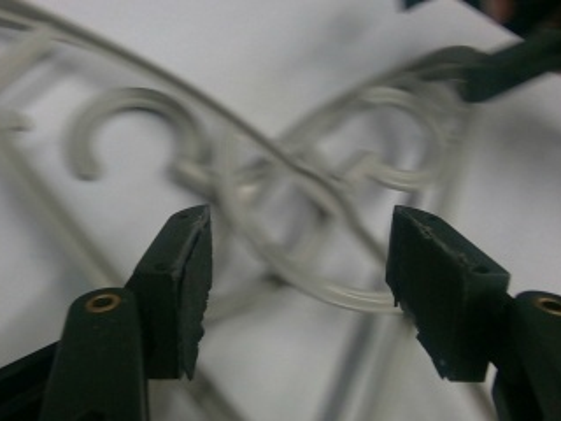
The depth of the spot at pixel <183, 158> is nineteen centimetres.
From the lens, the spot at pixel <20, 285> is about fifteen centimetres away.
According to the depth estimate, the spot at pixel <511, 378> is seven centimetres from the camera.
